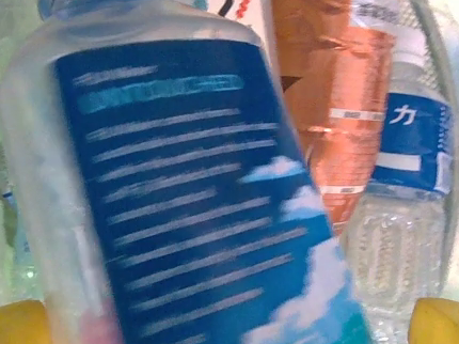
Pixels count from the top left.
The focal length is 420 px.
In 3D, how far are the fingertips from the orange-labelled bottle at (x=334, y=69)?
About 10.1 cm from the orange-labelled bottle at (x=334, y=69).
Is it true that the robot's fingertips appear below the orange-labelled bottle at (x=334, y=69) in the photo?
Yes.
